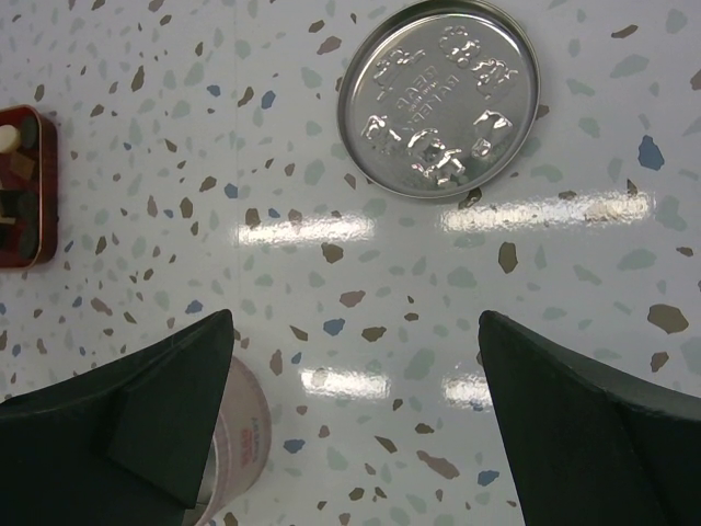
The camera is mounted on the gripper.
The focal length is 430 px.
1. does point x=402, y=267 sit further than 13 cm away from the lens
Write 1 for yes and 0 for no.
1
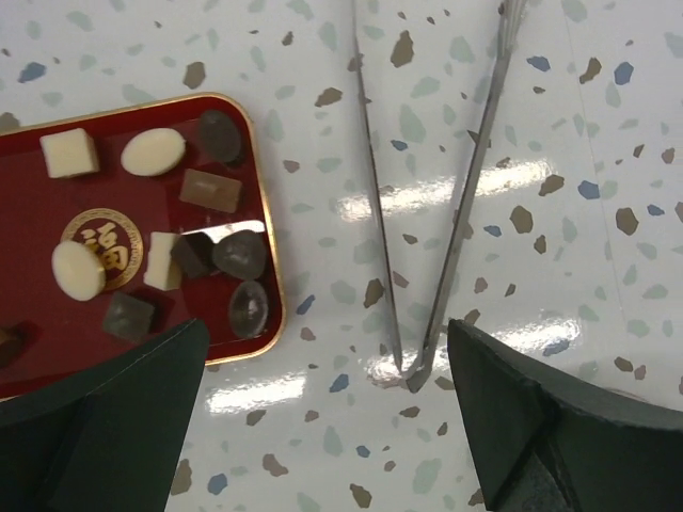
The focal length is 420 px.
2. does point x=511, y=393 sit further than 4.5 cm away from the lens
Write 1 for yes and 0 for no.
1
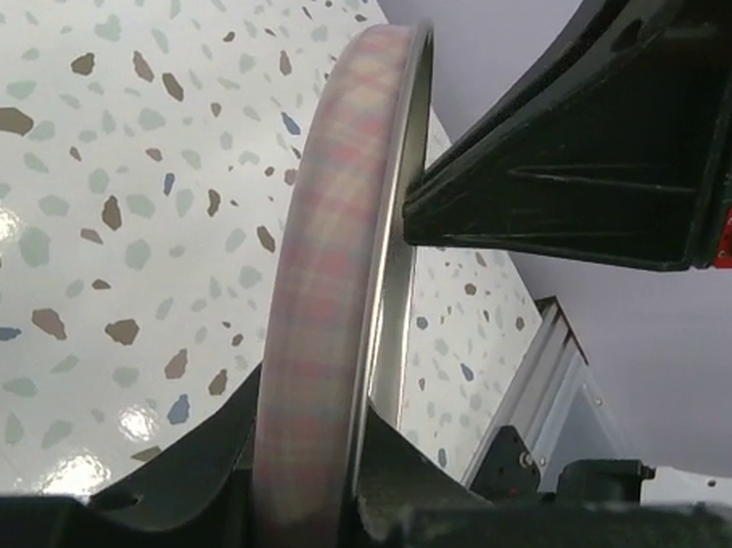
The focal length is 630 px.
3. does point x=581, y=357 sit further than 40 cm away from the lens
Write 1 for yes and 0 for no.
1
